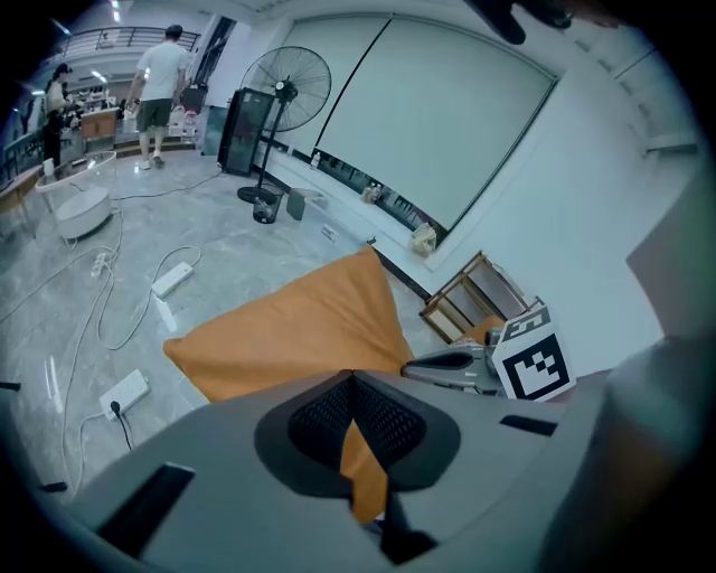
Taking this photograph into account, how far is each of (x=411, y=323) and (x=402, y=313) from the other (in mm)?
105

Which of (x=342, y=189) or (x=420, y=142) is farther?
(x=342, y=189)

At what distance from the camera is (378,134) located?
130.7 centimetres

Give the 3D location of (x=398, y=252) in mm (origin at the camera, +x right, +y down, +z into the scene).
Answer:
(405, -329, 1538)

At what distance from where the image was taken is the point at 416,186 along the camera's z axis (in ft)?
4.501

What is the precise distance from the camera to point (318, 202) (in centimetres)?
147.1

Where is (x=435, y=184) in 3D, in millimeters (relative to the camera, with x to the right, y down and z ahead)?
(711, -918, 1283)

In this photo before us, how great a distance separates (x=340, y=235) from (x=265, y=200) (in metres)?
0.816

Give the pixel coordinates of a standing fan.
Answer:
(288, 84)

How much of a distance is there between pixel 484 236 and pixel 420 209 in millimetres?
626

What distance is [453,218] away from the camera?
133.6cm

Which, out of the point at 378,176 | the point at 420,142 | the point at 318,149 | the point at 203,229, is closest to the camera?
the point at 203,229

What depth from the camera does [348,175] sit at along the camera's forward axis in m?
1.767

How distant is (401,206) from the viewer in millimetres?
1714

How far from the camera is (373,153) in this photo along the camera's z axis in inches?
55.81

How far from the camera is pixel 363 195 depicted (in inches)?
61.87

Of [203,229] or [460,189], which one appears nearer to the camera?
[203,229]

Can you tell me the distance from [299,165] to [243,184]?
693mm
